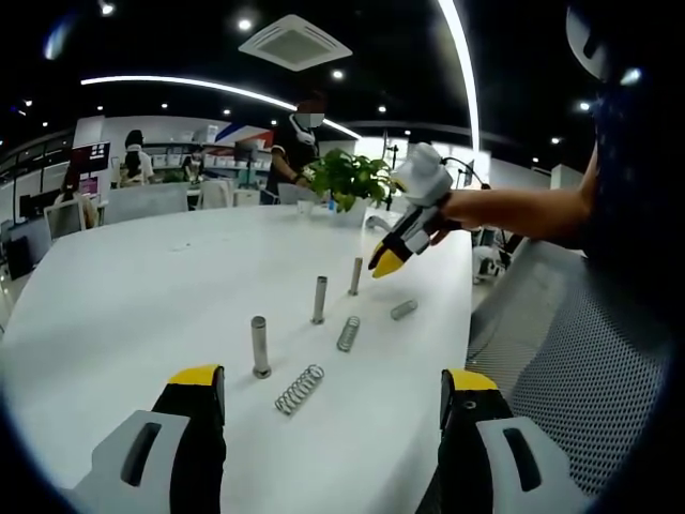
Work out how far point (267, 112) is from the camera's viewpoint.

3.979 m

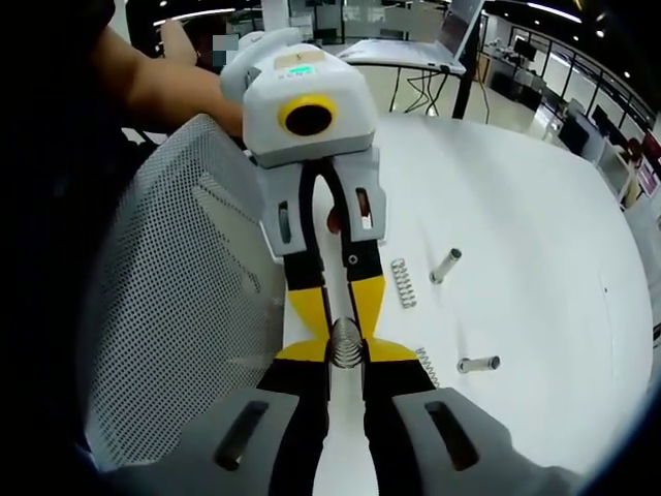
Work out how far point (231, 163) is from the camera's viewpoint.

0.203 m

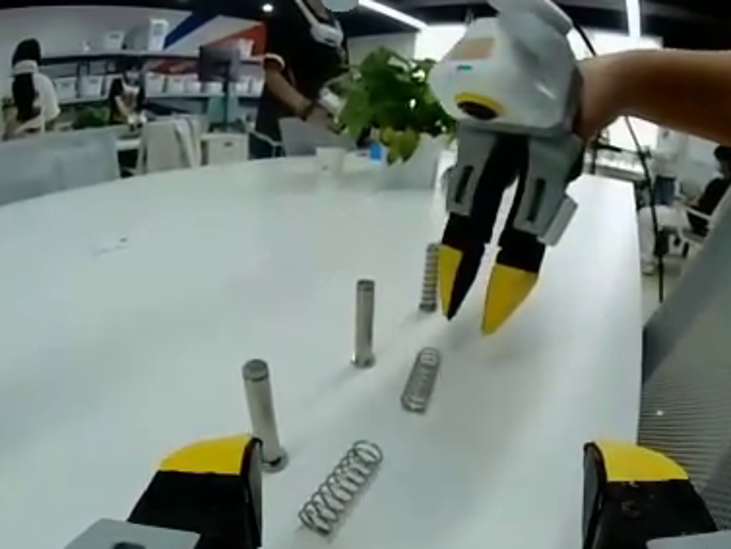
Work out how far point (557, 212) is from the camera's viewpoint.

0.213 m

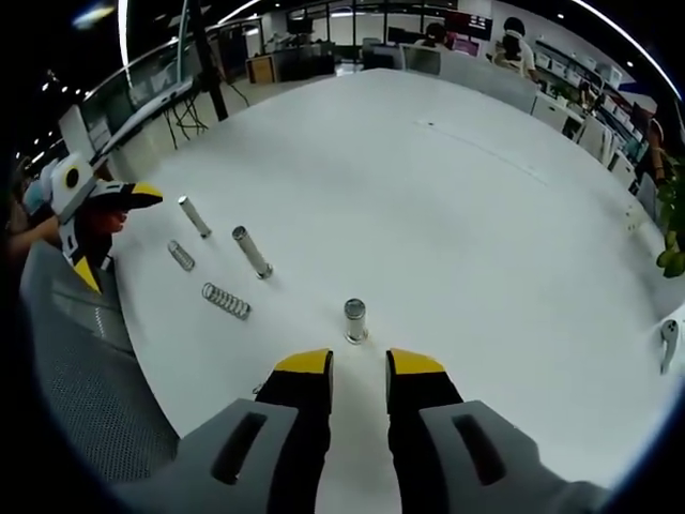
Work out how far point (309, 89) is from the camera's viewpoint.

0.579 m

